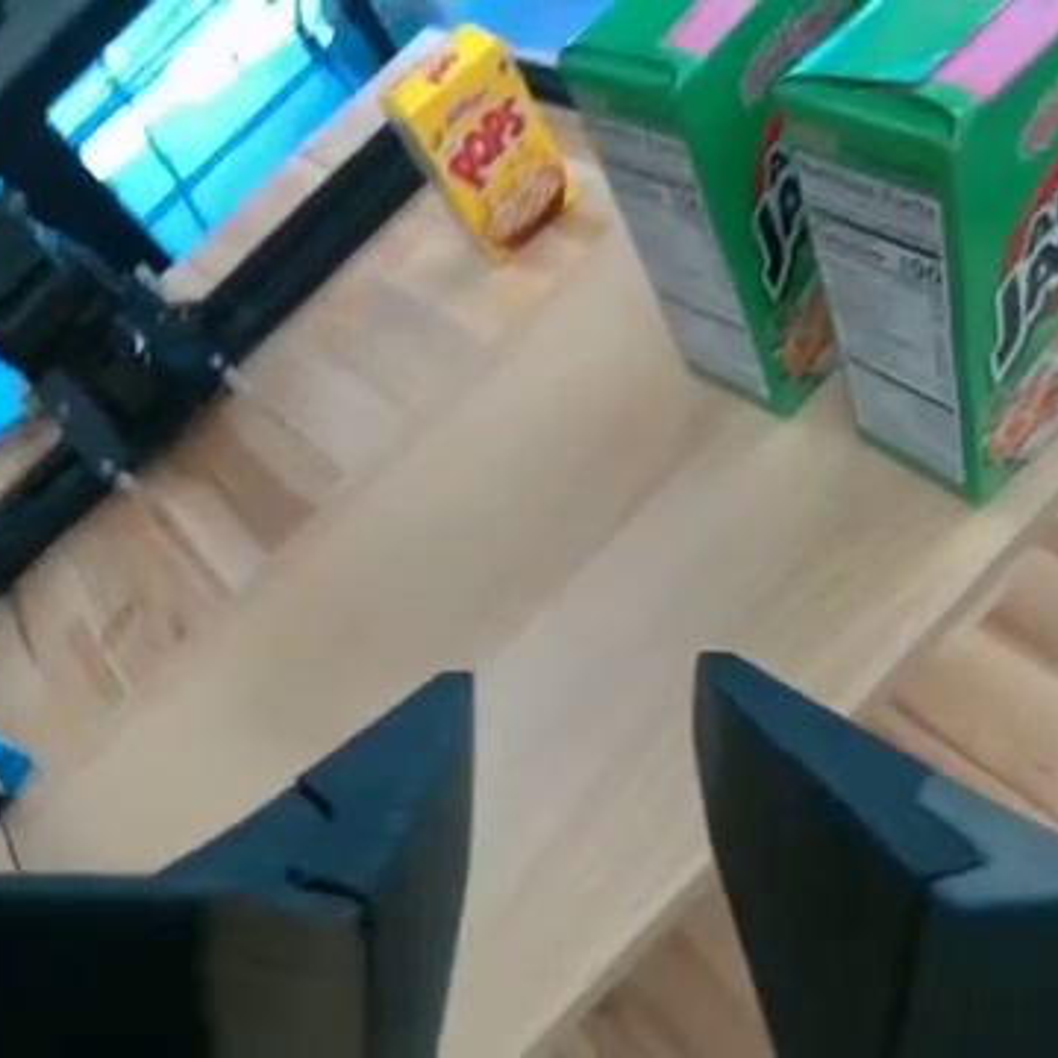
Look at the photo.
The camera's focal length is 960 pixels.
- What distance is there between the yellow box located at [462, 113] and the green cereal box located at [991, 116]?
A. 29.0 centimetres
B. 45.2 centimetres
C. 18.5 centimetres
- B. 45.2 centimetres
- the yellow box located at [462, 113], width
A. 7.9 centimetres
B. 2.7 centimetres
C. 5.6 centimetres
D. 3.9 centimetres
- A. 7.9 centimetres
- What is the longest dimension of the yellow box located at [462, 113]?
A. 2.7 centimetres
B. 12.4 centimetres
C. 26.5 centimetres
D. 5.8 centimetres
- B. 12.4 centimetres
